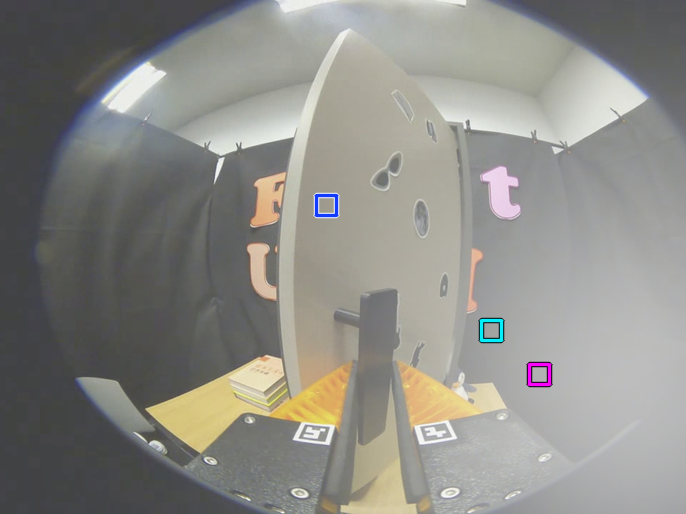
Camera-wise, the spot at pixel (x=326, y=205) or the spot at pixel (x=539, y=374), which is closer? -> The spot at pixel (x=326, y=205).
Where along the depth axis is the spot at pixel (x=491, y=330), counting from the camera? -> 71.9 cm.
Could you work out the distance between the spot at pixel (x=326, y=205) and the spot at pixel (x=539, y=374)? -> 112.7 cm.
